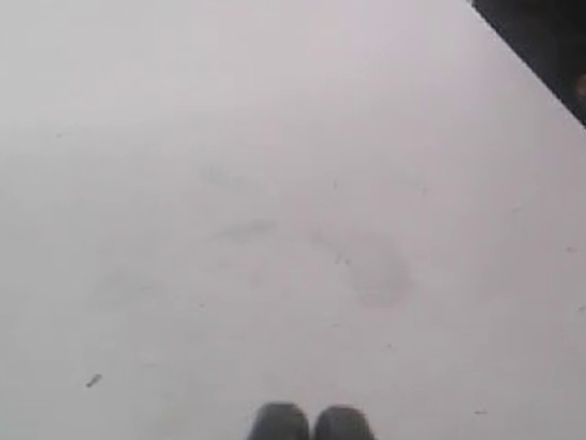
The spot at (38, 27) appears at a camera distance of 60.8 cm.
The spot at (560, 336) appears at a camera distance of 36.4 cm.
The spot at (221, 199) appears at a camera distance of 44.4 cm.
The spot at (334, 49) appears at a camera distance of 57.7 cm.
